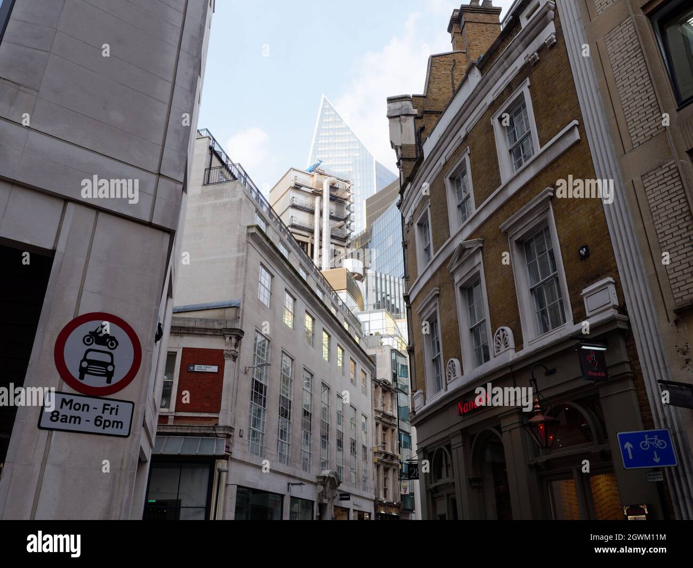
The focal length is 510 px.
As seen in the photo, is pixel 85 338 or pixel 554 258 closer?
pixel 85 338

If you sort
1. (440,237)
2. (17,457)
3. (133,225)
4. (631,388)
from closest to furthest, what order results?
(17,457)
(133,225)
(631,388)
(440,237)

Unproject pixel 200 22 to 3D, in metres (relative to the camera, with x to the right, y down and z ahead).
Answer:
(-2.84, -5.09, 9.85)

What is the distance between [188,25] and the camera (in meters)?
9.58

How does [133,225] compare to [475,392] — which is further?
[475,392]

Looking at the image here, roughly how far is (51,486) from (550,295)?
10363 mm

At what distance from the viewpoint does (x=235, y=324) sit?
24500 millimetres

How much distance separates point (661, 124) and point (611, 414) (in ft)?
17.9

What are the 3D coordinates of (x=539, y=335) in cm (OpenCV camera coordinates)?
(454, 120, 1192)

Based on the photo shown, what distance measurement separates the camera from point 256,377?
26.0 meters

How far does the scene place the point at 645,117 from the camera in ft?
32.2

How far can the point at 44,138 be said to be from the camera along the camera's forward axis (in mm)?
7047

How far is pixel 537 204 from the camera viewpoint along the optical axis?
12180mm

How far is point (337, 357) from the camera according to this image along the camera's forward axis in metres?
39.2

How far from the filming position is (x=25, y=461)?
580 centimetres

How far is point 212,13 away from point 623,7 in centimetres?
1075

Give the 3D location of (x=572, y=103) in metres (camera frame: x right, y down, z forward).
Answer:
(5.19, -4.14, 11.66)

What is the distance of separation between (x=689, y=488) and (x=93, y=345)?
351 inches

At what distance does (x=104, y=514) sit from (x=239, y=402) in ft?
59.1

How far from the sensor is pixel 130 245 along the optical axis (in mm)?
7449

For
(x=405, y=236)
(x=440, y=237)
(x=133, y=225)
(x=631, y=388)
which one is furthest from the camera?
(x=405, y=236)

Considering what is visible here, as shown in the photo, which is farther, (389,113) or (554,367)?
(389,113)

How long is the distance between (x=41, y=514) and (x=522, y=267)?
11.1 m
